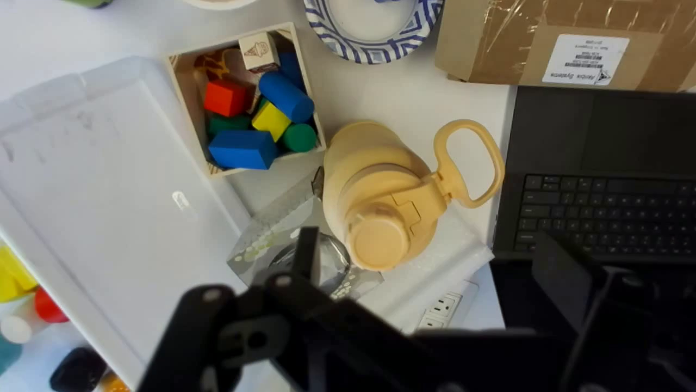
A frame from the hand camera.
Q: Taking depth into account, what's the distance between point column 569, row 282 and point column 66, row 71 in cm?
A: The actual distance between point column 569, row 282 and point column 66, row 71 is close to 52.3 cm.
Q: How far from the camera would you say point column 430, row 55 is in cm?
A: In this image, the depth of point column 430, row 55 is roughly 45.7 cm.
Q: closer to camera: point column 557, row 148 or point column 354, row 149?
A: Between point column 557, row 148 and point column 354, row 149, the one more in the foreground is point column 354, row 149.
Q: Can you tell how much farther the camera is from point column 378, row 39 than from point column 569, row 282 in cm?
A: Taking point column 569, row 282 as the reference, point column 378, row 39 is farther away by 31.2 cm.
